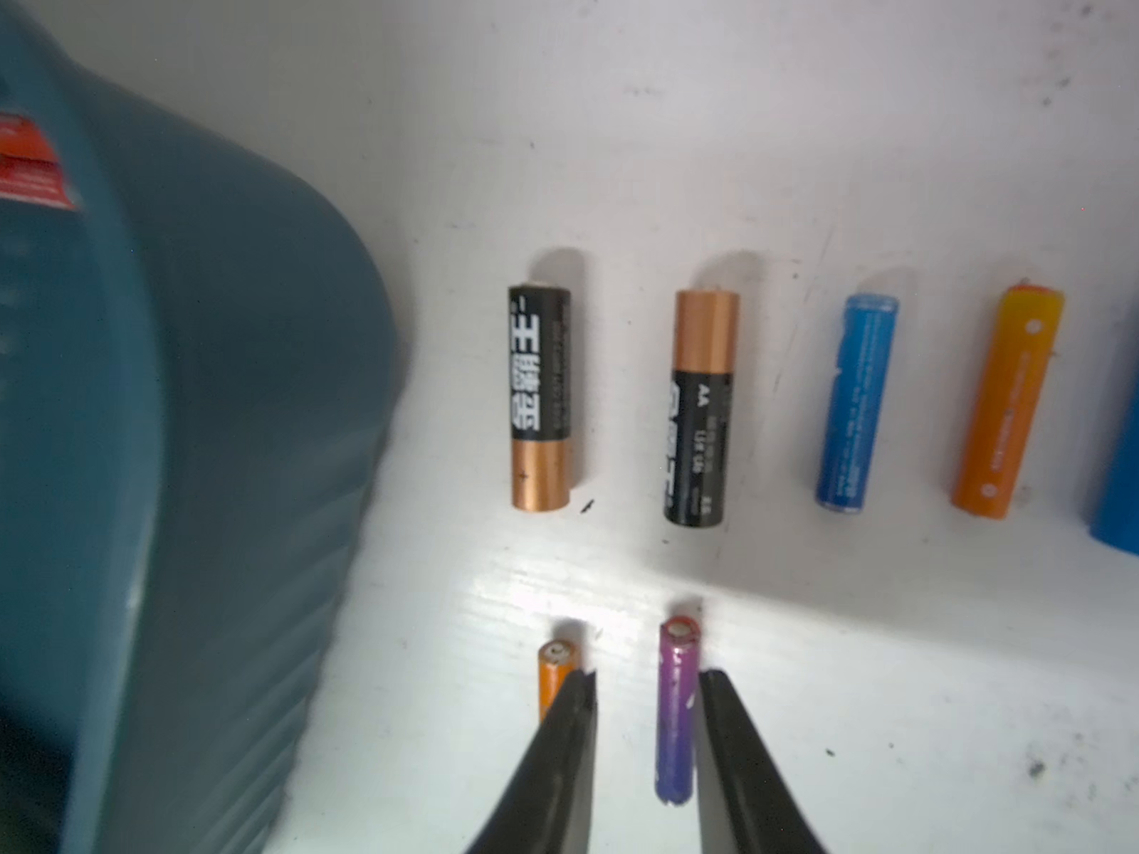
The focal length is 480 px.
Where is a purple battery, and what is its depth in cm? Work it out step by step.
Position in the image: (678, 686)
Endpoints: (674, 804), (680, 616)
Size in pixels = √((680 - 674)² + (804 - 616)²) = 188 px
Physical size ≈ 4.7 cm
Depth = focal length × physical size / size in pixels = 480 × 4.7 / 188 = 12.0 cm
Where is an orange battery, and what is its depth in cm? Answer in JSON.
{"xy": [1029, 309], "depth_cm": 9.2}
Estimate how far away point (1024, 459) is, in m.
0.105
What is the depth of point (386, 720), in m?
0.144
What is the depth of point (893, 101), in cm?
9.8
